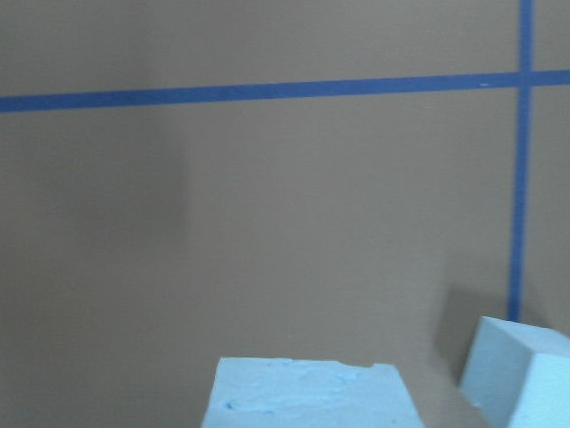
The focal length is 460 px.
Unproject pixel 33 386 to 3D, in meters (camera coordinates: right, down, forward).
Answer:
(-0.164, 0.113, 0.299)

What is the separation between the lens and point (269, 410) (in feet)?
0.415

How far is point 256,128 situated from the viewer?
289 mm

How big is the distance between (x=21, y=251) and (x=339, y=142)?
211mm

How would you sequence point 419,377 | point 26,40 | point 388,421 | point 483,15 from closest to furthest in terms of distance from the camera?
point 388,421, point 26,40, point 483,15, point 419,377

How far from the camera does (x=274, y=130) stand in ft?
0.953

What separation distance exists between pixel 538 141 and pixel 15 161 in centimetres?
33.2

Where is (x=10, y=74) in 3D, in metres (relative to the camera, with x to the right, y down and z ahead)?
(-0.164, -0.083, 0.271)

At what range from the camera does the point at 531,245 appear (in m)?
0.316

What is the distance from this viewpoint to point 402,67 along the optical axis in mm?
292

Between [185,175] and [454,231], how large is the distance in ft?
0.588

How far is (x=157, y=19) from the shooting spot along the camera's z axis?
274mm

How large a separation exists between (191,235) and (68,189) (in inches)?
3.17

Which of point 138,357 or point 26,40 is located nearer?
point 26,40

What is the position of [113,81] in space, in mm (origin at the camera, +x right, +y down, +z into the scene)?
(-104, -80, 277)

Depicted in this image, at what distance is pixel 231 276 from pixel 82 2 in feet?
0.620

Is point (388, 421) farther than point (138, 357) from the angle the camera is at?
No

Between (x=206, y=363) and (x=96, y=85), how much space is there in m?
0.190

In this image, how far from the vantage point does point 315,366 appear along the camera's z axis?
0.497 feet

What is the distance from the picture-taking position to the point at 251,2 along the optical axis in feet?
0.912

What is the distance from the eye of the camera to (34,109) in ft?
0.903

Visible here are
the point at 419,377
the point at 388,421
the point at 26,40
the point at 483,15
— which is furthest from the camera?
the point at 419,377

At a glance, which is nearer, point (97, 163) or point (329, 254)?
point (97, 163)
